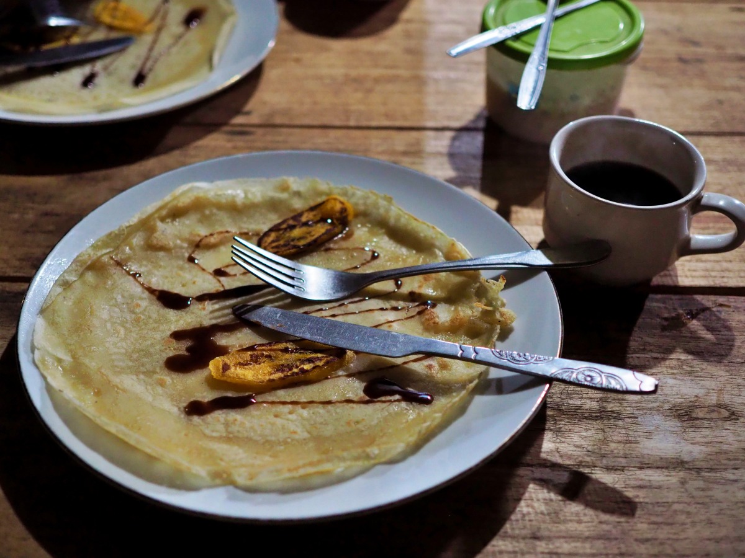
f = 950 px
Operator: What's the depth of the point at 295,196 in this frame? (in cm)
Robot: 52.3
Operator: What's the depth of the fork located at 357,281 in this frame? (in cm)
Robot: 48.1
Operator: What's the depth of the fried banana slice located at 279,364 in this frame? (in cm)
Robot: 44.1
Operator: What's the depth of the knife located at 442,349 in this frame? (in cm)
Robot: 43.2
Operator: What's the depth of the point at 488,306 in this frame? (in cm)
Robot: 46.3
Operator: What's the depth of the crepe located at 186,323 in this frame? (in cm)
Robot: 46.5
